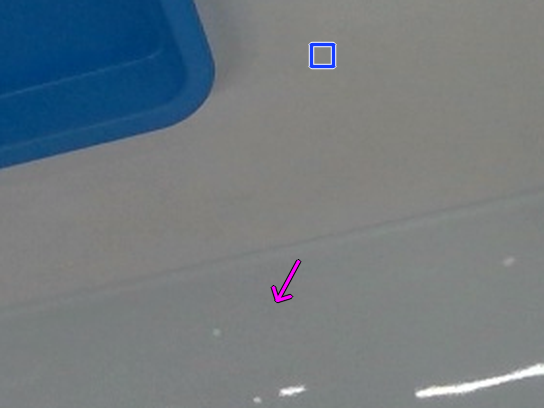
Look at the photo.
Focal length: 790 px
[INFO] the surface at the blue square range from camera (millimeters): 402
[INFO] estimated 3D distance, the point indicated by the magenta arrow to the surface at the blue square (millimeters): 195
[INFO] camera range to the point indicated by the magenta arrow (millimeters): 533
